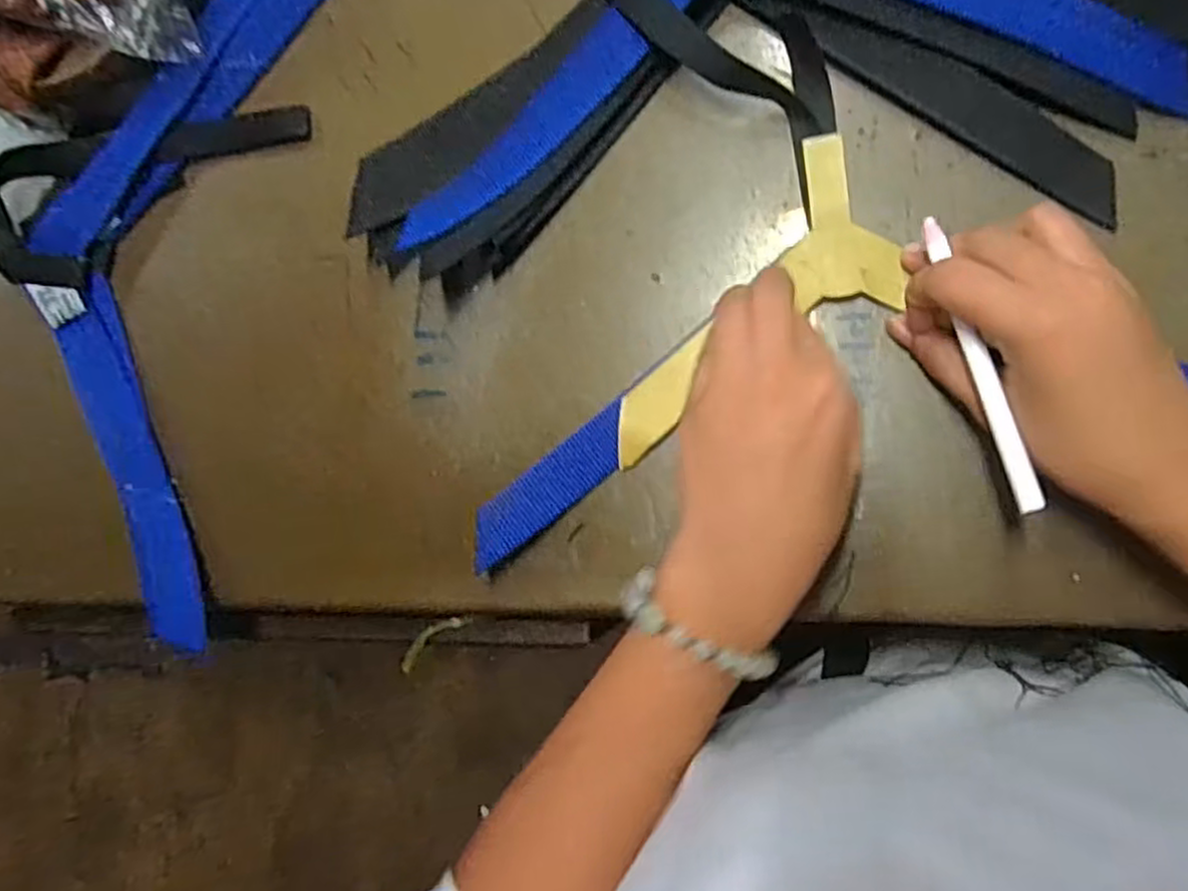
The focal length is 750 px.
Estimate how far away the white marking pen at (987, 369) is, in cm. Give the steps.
Edge pixels: (924, 220), (1035, 513)
True size across the view ~ 12.3 cm
Apparent size = sqrt((1035 - 924)**2 + (513 - 220)**2) = 313 px
Distance from the camera = focal length * true size / apparent size = 750 * 12.3 / 313 = 29.5 cm
